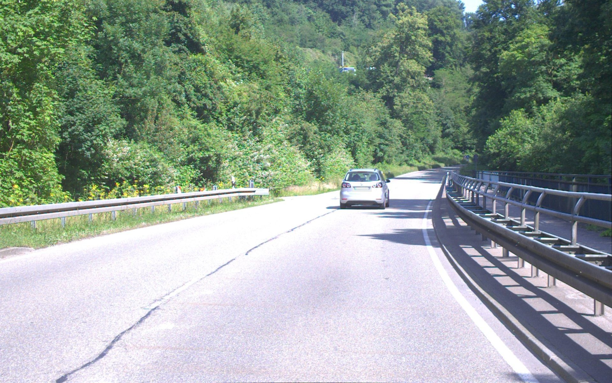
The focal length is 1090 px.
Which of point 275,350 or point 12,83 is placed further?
point 12,83

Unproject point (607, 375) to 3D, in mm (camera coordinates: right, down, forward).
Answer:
(2192, 1344, 7887)

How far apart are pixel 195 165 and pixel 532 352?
44833 mm

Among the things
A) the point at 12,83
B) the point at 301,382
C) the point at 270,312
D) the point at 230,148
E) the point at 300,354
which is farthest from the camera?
the point at 230,148

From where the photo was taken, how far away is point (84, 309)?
11.5 meters

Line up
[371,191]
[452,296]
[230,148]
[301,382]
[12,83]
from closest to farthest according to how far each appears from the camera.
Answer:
[301,382], [452,296], [12,83], [371,191], [230,148]

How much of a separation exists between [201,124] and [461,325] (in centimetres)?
4595

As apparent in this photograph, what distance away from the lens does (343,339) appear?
9777mm

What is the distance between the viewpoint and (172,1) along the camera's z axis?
5940 centimetres

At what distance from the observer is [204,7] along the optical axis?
227 feet

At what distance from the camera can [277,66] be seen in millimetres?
76689

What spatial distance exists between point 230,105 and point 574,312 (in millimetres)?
55848

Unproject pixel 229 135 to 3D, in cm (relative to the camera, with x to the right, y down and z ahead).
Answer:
(-389, -268, 5675)

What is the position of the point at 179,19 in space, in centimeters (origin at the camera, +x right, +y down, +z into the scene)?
(-707, -952, 6234)

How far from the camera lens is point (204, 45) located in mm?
63041

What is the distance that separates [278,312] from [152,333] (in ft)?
6.47

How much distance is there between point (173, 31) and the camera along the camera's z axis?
55.1 metres

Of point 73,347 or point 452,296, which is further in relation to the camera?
point 452,296

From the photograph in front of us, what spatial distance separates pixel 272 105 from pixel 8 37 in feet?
137

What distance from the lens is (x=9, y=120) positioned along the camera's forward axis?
26.6m

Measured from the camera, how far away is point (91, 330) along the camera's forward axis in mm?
10145

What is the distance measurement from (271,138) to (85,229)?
4203 centimetres

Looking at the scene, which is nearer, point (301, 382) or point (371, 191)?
point (301, 382)
